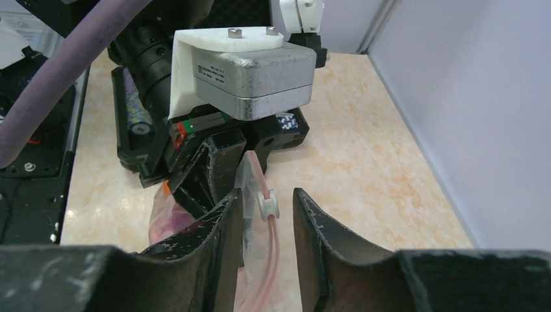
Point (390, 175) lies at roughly twenty-three inches from the camera.
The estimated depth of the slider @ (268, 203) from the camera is six inches.
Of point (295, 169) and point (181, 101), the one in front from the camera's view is point (181, 101).
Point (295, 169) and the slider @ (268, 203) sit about fifteen inches from each other.
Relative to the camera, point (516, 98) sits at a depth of nineteen inches.
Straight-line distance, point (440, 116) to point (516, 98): six inches.
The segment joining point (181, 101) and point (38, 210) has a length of sixteen inches.
